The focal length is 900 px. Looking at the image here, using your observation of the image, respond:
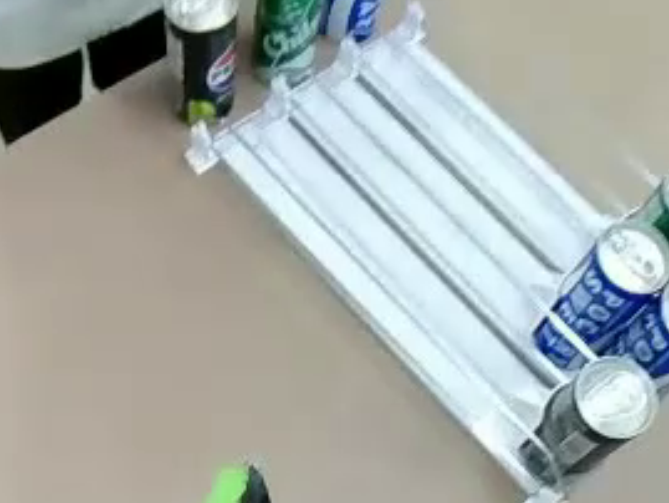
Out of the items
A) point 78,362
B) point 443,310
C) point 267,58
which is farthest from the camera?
point 267,58

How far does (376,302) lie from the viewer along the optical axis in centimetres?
65.5

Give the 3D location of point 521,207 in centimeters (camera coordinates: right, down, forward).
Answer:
(14.9, -3.5, 71.0)

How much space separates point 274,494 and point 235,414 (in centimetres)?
6.1

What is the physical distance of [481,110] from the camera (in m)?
0.749

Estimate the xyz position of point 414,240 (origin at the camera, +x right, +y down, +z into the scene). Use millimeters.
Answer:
(60, -8, 686)

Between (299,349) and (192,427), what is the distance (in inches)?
3.71

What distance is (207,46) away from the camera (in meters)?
0.633

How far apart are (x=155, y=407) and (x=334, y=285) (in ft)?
0.519

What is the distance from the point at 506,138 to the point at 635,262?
228mm

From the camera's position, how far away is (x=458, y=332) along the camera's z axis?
25.63 inches

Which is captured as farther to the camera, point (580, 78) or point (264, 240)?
point (580, 78)

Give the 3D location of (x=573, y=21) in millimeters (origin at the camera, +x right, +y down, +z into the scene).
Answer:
(229, -224, 832)

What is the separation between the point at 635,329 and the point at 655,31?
16.28 inches

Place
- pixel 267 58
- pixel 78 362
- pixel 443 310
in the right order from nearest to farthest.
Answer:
pixel 78 362 → pixel 443 310 → pixel 267 58

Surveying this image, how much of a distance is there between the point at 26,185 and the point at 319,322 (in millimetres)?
249

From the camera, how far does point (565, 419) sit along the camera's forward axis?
529mm

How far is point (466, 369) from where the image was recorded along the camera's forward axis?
63.7cm

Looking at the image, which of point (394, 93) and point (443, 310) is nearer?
point (443, 310)

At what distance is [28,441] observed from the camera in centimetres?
57.8

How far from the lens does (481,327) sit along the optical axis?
2.154 feet

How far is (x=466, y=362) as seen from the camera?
2.100 feet

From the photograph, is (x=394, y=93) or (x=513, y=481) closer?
(x=513, y=481)
